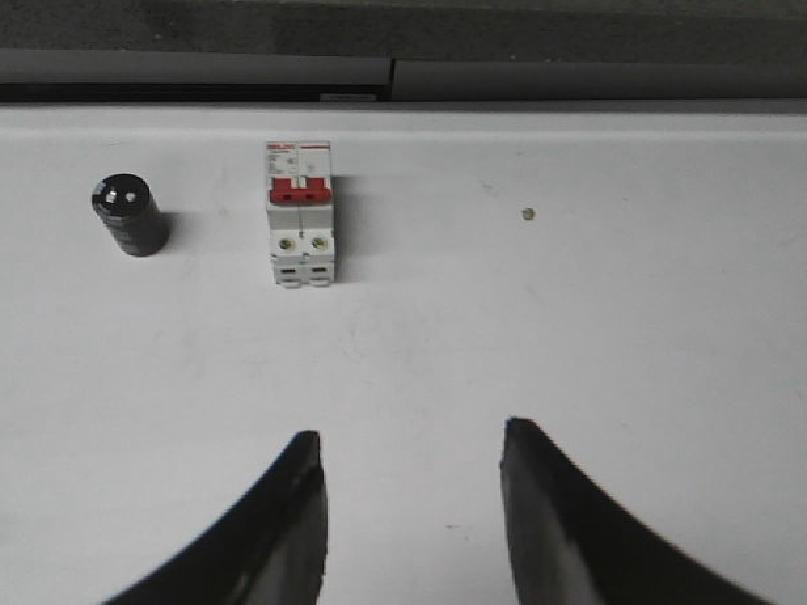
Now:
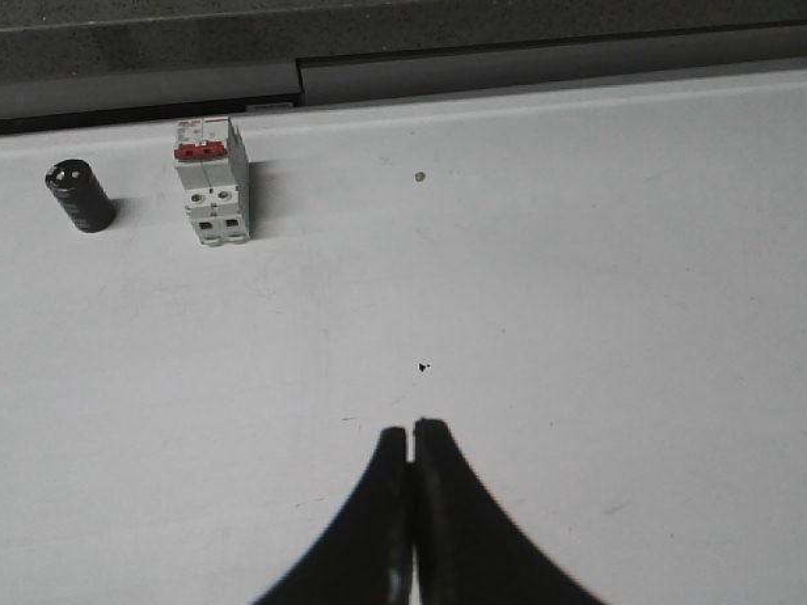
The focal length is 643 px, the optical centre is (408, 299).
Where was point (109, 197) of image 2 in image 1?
[161, 210]
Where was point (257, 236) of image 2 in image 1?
[342, 278]
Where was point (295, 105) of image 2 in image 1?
[379, 98]
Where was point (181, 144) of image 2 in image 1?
[274, 179]
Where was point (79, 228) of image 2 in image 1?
[126, 252]
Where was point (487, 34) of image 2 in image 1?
[636, 53]
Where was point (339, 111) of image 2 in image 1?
[434, 115]
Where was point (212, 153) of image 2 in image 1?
[316, 199]
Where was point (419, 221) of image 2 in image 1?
[530, 277]
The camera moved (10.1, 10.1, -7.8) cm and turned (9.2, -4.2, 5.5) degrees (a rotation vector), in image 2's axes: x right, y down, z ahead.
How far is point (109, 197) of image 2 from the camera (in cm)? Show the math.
Same point in image 1: (161, 210)
Lens distortion: small
Without the rotation = (161, 210) rotated by (-9.2, 4.2, -5.5) degrees = (213, 336)
Shift in y = 336 - 197 = 139 px
Pixels from centre = 336 - 299 = 37 px
Depth = (focal length * move down - pixels from centre * move ahead) / shift = (643 * 10.1 - 37 * (-7.8)) / 139 = (6494.3 - (-288.6)) / 139 = 6782.9 / 139 = 48.8 cm
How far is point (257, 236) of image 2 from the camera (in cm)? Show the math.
Same point in image 1: (342, 278)
Lens distortion: small
Without the rotation = (342, 278) rotated by (-9.2, 4.2, -5.5) degrees = (392, 386)
Shift in y = 386 - 236 = 150 px
Pixels from centre = 386 - 299 = 87 px
Depth = (focal length * move down - pixels from centre * move ahead) / shift = (643 * 10.1 - 87 * (-7.8)) / 150 = (6494.3 - (-678.6)) / 150 = 7172.9 / 150 = 47.8 cm
